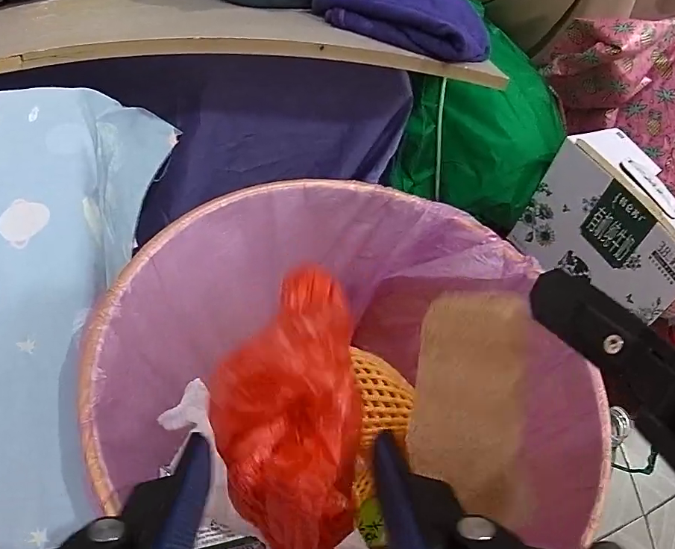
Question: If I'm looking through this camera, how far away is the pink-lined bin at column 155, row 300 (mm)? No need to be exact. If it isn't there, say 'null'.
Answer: 203 millimeters

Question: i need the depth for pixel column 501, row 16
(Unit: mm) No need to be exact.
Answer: 864 millimeters

